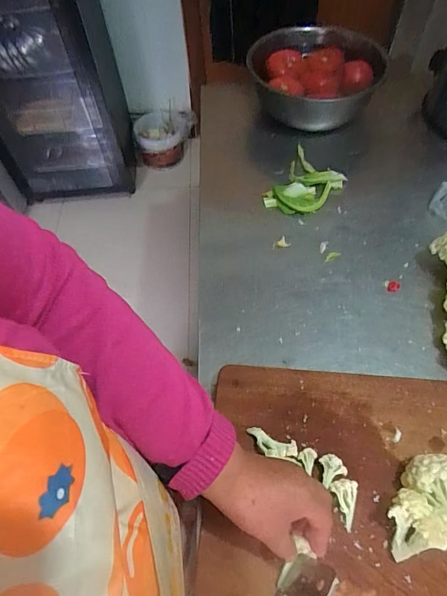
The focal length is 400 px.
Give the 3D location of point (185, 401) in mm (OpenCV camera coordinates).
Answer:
(-32, 88, 341)

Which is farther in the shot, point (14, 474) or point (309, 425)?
point (309, 425)

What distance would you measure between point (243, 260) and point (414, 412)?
1.126ft

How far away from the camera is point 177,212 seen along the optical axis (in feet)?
6.126

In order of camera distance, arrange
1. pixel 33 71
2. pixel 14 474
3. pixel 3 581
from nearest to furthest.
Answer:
pixel 3 581 < pixel 14 474 < pixel 33 71

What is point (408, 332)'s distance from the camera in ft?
1.917

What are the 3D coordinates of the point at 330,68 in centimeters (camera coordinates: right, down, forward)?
(21.7, -46.7, 82.2)

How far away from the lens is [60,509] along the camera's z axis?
0.550 ft

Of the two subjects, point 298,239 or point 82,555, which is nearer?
point 82,555

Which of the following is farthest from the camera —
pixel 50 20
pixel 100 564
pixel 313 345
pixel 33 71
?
pixel 33 71

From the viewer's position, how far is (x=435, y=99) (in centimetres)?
81.2

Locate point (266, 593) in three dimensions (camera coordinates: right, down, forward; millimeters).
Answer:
(43, 299, 408)

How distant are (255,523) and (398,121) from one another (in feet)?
2.884

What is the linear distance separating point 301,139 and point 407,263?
1.067 ft

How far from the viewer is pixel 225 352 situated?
0.580 m

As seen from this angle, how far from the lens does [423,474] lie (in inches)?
16.58

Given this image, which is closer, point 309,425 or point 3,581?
point 3,581

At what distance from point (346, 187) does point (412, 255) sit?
184mm

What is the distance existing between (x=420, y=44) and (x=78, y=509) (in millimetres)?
1860

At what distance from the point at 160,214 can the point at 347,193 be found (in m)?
1.275

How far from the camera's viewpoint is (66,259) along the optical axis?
291 millimetres

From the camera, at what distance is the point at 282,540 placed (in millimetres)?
381

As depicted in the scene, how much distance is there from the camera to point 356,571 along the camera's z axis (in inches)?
16.32
